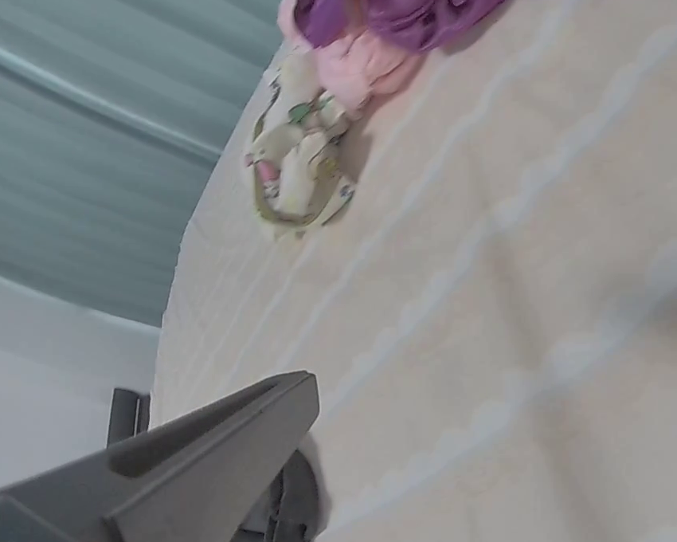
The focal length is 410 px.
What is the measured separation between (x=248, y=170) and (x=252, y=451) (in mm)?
322

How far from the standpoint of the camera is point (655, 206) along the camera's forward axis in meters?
0.116

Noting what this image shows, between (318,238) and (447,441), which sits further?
(318,238)

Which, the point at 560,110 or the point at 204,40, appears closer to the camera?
the point at 560,110

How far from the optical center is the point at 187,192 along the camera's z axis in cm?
208.0

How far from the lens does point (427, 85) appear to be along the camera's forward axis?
11.54 inches

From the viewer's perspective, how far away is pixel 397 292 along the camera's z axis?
0.263 m

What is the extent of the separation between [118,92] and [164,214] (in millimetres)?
682

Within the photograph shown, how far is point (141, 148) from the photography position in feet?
6.126

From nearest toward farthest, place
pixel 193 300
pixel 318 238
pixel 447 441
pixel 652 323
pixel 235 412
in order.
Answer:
pixel 235 412 → pixel 652 323 → pixel 447 441 → pixel 318 238 → pixel 193 300

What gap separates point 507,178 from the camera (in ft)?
0.630

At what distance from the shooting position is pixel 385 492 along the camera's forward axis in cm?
23.4

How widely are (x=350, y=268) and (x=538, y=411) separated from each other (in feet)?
0.653

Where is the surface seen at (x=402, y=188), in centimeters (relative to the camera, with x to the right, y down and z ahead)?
(4.3, -5.7, 28.5)

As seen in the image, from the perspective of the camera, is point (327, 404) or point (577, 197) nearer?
point (577, 197)

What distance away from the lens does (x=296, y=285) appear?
1.398ft

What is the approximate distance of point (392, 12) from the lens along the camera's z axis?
0.255 metres

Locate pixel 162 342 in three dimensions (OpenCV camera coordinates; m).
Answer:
(-0.619, 0.257, 1.508)

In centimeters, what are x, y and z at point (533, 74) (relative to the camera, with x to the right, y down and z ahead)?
(10.1, -10.5, 18.8)

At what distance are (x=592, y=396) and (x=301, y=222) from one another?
27.9cm

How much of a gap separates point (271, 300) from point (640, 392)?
40.8 centimetres

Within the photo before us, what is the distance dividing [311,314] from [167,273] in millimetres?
2361

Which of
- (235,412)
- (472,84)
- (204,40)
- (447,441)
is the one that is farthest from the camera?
(204,40)
